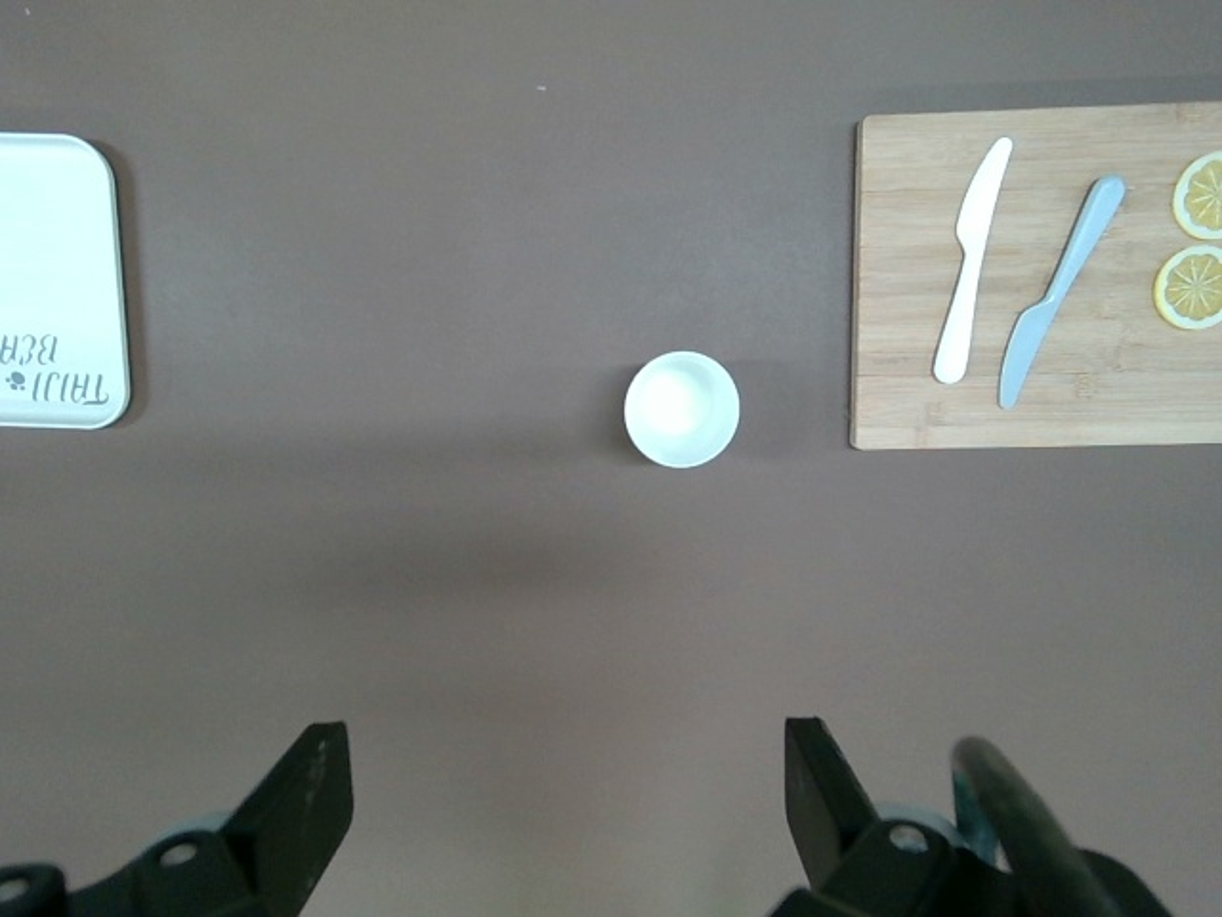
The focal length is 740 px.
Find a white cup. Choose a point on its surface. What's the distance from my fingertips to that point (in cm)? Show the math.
Where the fingertips would meet: pixel (566, 730), depth ≈ 16.4 cm
White cup: pixel (680, 405), depth ≈ 56.0 cm
Forward = object depth - fingertip depth = 56.0 - 16.4 = 39.6 cm
Right of the fingertips ≈ 6.0 cm
Down from the fingertips ≈ -10.2 cm
Straight-line distance = sqrt(forward^2 + right^2 + down^2) = sqrt(39.6^2 + 6.0^2 + (-10.2)^2) = 41.3 cm
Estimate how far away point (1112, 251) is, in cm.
52.7
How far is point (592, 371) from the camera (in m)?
0.570
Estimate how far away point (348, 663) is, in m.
0.612
